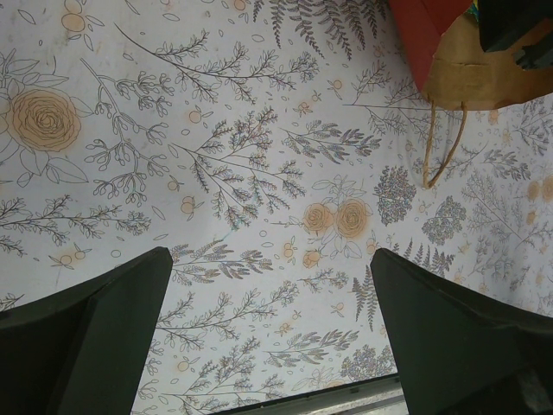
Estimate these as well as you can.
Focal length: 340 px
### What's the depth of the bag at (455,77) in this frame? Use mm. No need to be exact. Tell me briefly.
That's 357 mm.

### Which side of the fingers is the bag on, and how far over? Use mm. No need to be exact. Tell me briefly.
195 mm right to line up with the bag.

